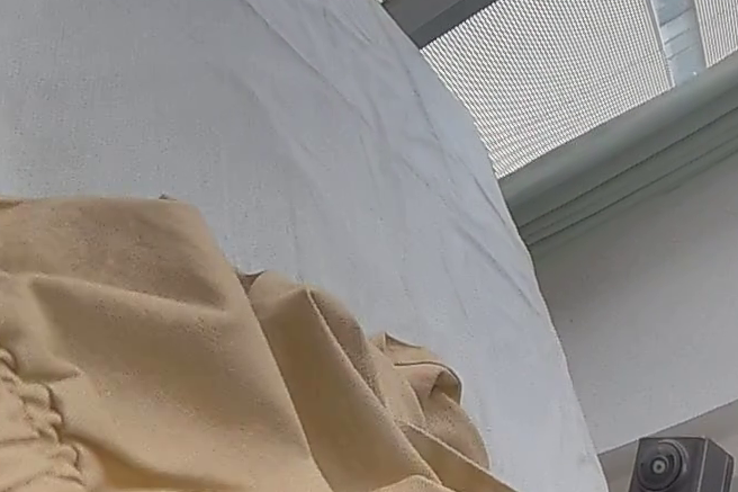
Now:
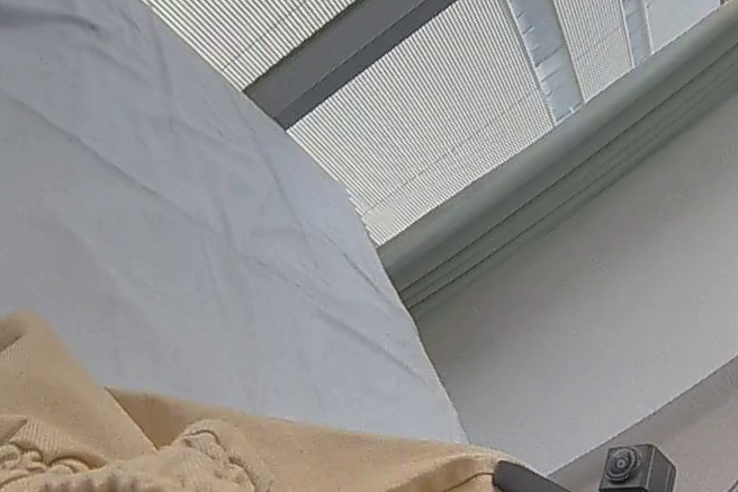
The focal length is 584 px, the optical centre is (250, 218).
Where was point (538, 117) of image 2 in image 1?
[657, 77]
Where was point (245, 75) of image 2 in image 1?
out of view
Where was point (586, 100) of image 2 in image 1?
[709, 65]
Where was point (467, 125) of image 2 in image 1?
[589, 73]
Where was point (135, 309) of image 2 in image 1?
[304, 180]
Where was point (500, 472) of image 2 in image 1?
moved
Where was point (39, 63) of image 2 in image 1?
out of view
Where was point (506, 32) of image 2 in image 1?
out of view
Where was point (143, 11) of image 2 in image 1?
out of view
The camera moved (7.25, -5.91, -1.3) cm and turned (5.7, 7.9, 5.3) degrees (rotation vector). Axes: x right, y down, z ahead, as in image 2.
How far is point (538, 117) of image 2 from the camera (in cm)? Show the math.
Same point in image 1: (657, 77)
Lens distortion: too large to triangulate
Estimated depth ≈ 183.6 cm
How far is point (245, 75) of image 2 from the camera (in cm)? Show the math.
Same point in image 1: out of view, so can't triangulate
Estimated depth ≈ 154.9 cm
